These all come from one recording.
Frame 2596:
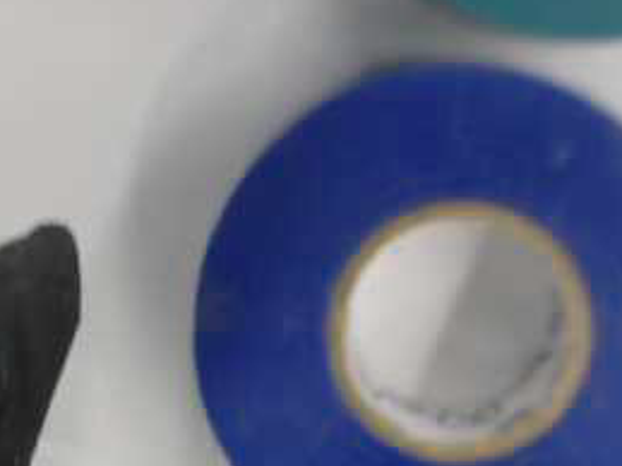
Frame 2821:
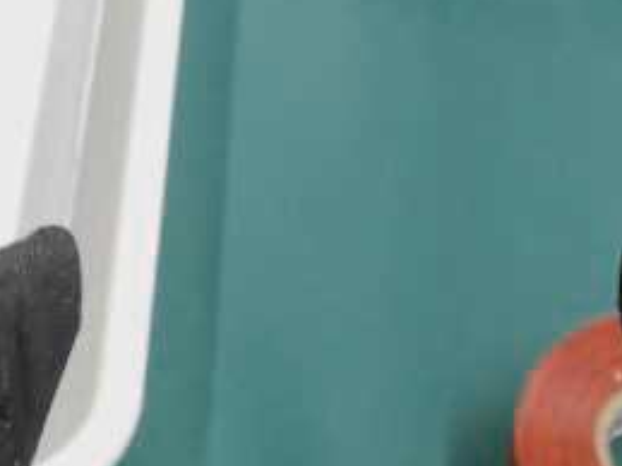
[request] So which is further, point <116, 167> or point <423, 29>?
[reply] point <423, 29>
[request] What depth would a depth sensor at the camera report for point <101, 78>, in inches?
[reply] about 16.3 inches
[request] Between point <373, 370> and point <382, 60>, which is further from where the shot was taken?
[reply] point <382, 60>
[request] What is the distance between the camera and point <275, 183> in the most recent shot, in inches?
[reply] about 16.1 inches
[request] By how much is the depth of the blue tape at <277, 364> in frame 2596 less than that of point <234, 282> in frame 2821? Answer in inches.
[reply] 6.9 inches
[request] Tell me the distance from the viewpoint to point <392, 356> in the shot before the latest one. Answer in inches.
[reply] about 9.3 inches
